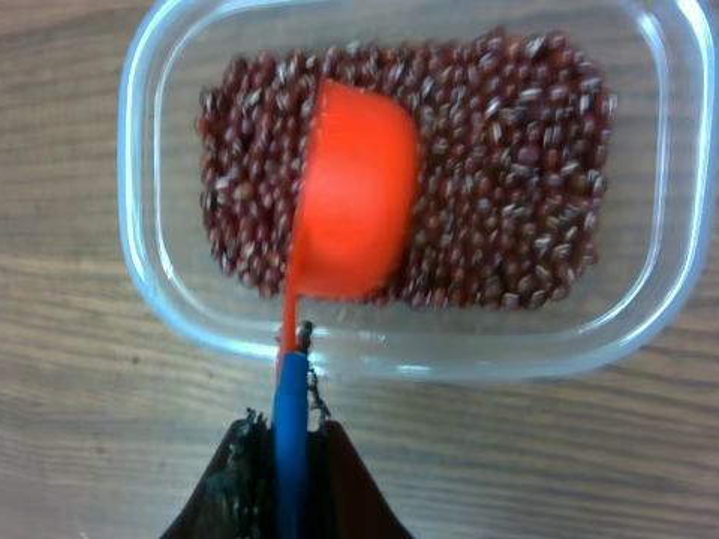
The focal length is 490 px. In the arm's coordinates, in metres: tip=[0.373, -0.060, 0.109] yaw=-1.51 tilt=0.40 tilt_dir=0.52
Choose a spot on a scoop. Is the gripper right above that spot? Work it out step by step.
Scoop: pixel (357, 192)
Going straight down, the gripper lands at: (353, 329)
Offset right in the picture ≈ 0.006 m
Offset up in the picture ≈ 0.054 m
Picture right, in the arm's axes = (cos(yaw), sin(yaw)) = (cos(-1.51), sin(-1.51)) = (0.061, -0.998)
Picture up, in the arm's axes = (-sin(yaw), cos(yaw)) = (0.998, 0.061)
Move = offset right × picture right + offset up × picture up = 0.006 × (0.061, -0.998) + 0.054 × (0.998, 0.061) = (0.054, -0.003) m
New position = tip + move = (0.373, -0.060) + (0.054, -0.003) = (0.427, -0.063) m
Distance to move = √(0.054² + (-0.003)²) = 0.054 m
Lined up (within 0.02 m)? 0.054 ≥ 0.02, so no
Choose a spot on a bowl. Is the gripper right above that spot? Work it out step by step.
Bowl: pixel (650, 39)
Going straight down, the gripper lands at: (353, 329)
Offset right in the picture ≈ 0.109 m
Offset up in the picture ≈ 0.115 m
Picture right, in the arm's axes = (cos(yaw), sin(yaw)) = (cos(-1.51), sin(-1.51)) = (0.061, -0.998)
Picture up, in the arm's axes = (-sin(yaw), cos(yaw)) = (0.998, 0.061)
Move = offset right × picture right + offset up × picture up = 0.109 × (0.061, -0.998) + 0.115 × (0.998, 0.061) = (0.121, -0.102) m
New position = tip + move = (0.373, -0.060) + (0.121, -0.102) = (0.494, -0.162) m
Distance to move = √(0.121² + (-0.102)²) = 0.158 m
Lined up (within 0.02 m)? 0.158 ≥ 0.02, so no
